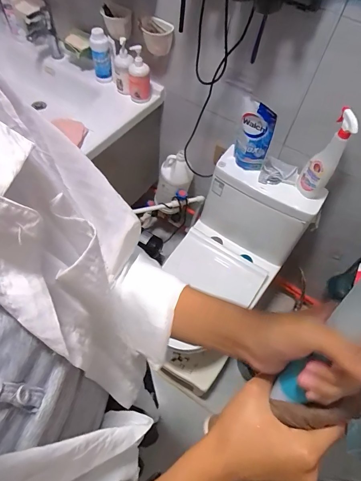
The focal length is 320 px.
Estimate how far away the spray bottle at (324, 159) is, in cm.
97.3
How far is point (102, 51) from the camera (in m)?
1.157
